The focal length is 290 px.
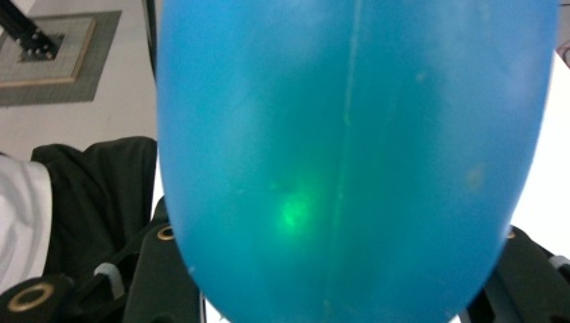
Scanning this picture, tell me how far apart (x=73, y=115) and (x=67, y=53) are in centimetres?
32.0

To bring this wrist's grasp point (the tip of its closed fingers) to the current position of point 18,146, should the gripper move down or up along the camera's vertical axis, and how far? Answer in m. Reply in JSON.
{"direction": "up", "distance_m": 0.056}

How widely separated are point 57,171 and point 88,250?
0.11m

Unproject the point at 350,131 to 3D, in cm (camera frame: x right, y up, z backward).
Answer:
(1.0, 0.4, -4.3)

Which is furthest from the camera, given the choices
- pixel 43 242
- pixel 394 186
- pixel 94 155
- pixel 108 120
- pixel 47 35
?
pixel 47 35

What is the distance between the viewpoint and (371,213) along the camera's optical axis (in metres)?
0.05

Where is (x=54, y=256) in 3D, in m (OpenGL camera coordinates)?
(-0.253, -0.105, -0.319)

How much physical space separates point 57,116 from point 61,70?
21.7 centimetres

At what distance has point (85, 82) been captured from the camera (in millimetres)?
1075

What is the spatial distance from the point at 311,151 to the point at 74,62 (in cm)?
139.9

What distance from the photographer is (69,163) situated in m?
0.36

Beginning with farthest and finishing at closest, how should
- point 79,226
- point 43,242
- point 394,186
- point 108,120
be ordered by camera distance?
point 108,120 → point 79,226 → point 43,242 → point 394,186

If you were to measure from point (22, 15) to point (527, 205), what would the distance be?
1505mm

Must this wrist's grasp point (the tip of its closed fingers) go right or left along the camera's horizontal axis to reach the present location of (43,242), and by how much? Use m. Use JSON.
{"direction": "left", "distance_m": 0.268}

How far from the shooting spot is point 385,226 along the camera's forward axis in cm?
4.8

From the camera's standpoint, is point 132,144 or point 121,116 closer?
point 132,144

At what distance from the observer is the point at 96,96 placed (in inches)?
40.94

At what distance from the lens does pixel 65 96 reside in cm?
104.6

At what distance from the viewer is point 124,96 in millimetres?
1036

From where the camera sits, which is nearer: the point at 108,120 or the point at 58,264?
the point at 58,264

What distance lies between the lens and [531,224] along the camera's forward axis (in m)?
0.31

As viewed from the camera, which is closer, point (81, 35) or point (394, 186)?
point (394, 186)

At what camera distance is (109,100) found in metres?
1.03

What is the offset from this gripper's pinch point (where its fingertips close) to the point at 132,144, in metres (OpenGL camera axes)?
(-0.219, 0.029, -0.289)

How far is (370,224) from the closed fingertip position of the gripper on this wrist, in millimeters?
65

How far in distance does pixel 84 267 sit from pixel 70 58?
1132 mm

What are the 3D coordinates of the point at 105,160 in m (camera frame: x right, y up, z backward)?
(-0.236, 0.000, -0.382)
